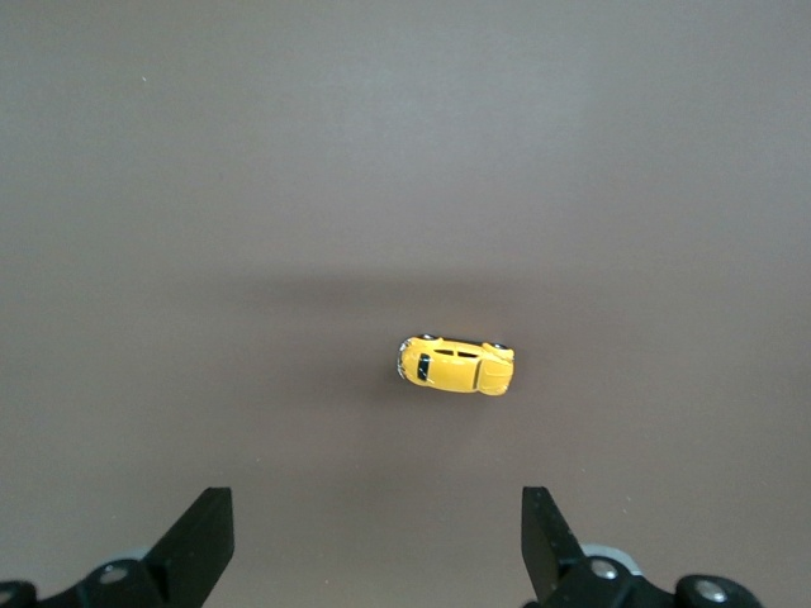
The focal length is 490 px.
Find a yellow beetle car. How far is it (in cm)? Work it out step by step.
Position in the image: (460, 366)
Endpoints: (398, 357), (511, 372)
Size in pixels = sqrt((511 - 398)**2 + (372 - 357)**2) = 114 px
Real size ~ 10.8 cm
Distance from the camera = focal length * real size / size in pixels = 490 * 10.8 / 114 = 46.4 cm
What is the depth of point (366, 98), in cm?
42.3
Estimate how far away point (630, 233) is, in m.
0.450
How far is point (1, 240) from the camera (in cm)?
45.5
